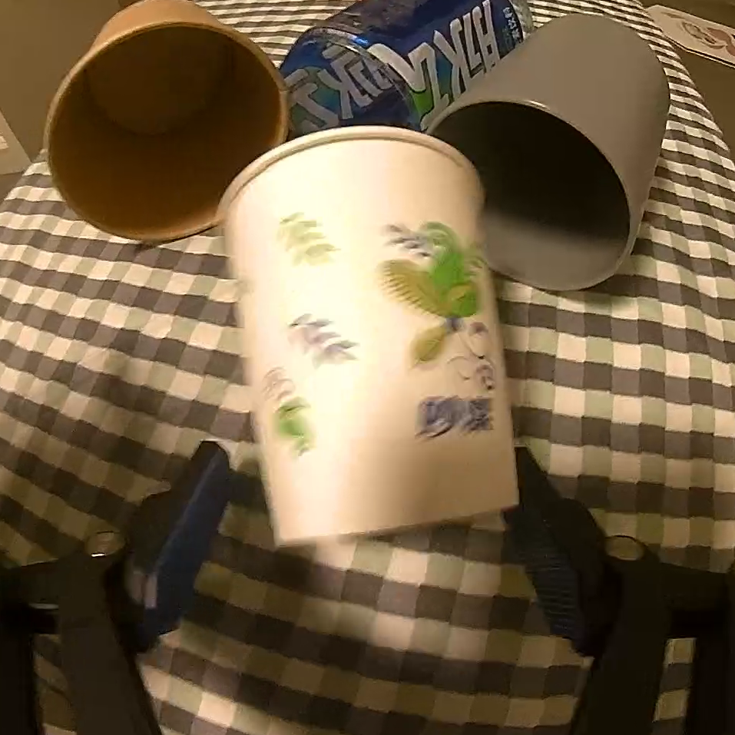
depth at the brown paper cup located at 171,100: 20 cm
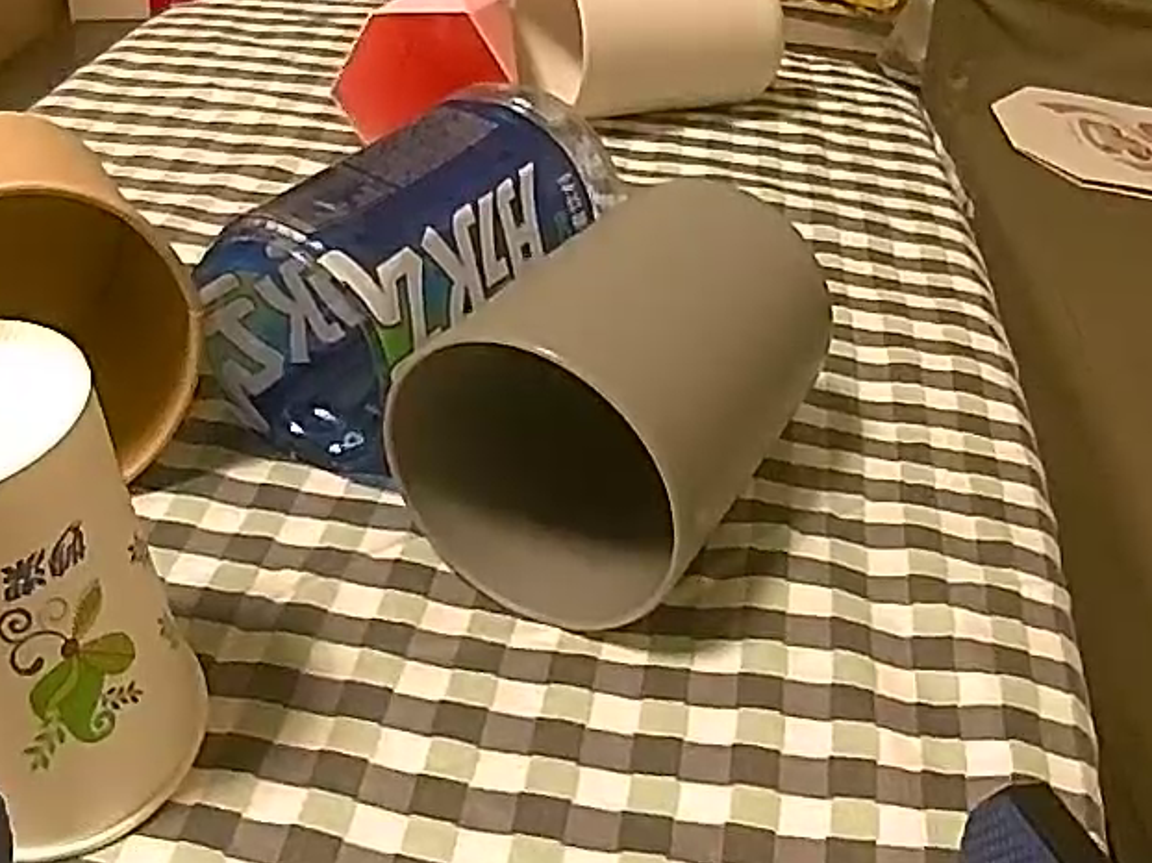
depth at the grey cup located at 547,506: 27 cm
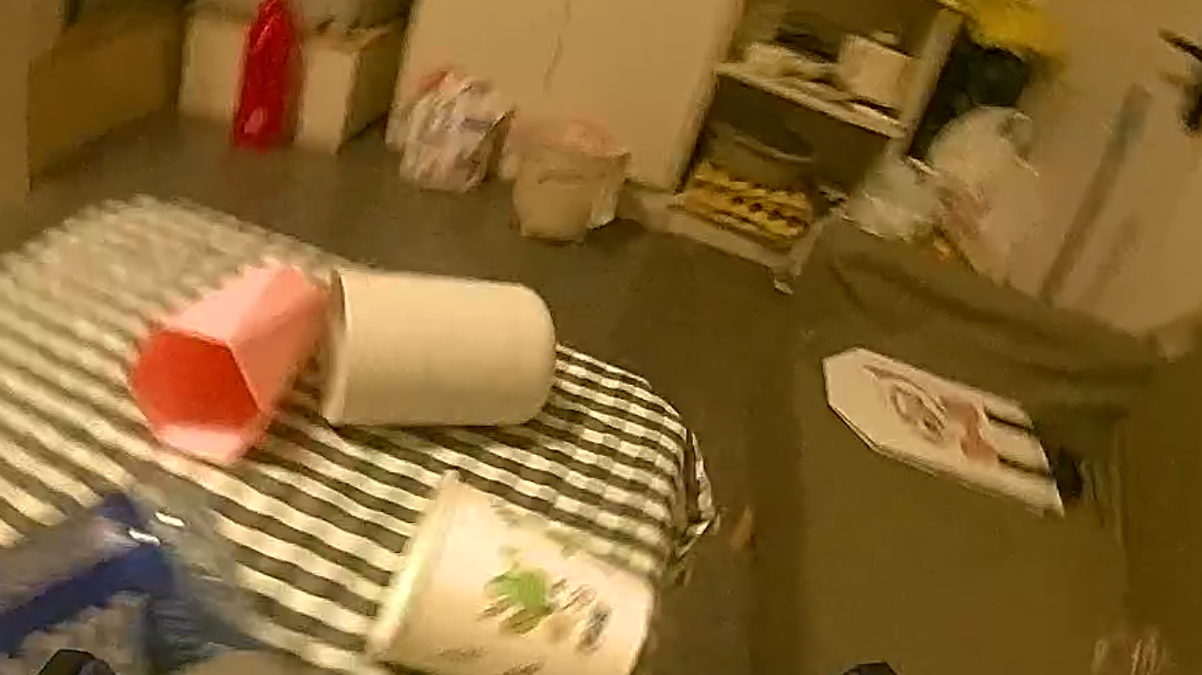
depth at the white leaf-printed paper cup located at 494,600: 26 cm
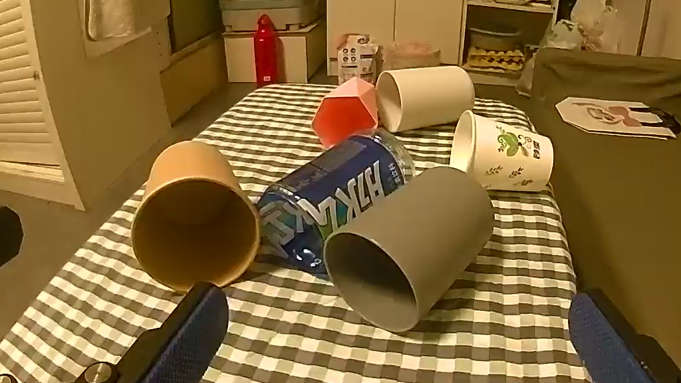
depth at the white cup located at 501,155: 34 cm
